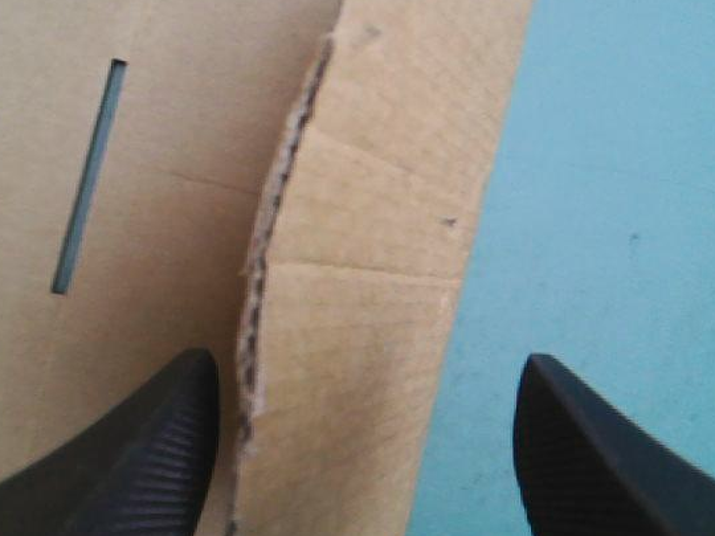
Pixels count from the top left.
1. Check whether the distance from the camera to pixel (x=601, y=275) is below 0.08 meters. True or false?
false
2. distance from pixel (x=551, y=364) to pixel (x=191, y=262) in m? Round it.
0.09
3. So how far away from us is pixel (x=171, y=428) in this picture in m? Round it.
0.10
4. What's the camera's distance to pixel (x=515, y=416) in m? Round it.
0.12
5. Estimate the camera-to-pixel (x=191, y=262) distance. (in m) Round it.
0.17
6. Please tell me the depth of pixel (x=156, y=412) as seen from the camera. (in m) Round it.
0.09
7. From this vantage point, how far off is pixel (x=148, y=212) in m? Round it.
0.16
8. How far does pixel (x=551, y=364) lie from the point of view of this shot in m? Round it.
0.12
